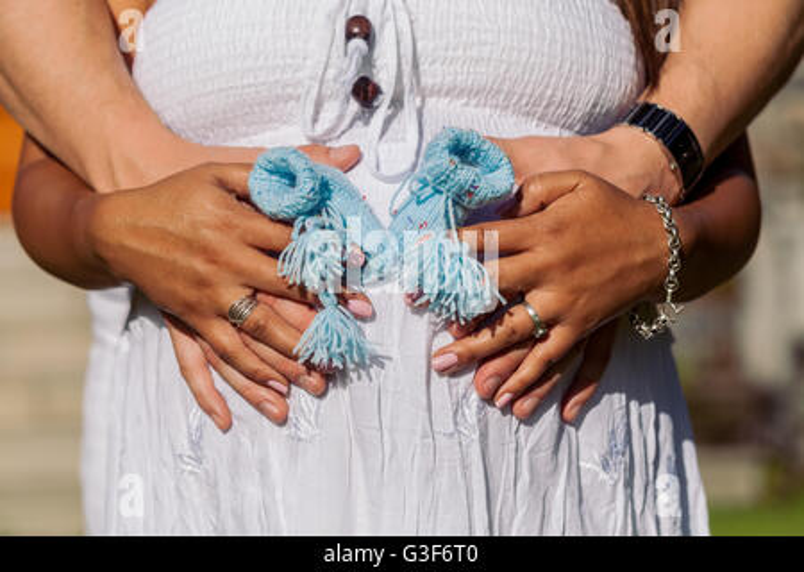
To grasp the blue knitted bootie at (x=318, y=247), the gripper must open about 5.9 centimetres.
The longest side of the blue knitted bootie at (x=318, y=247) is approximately 12.4 centimetres.
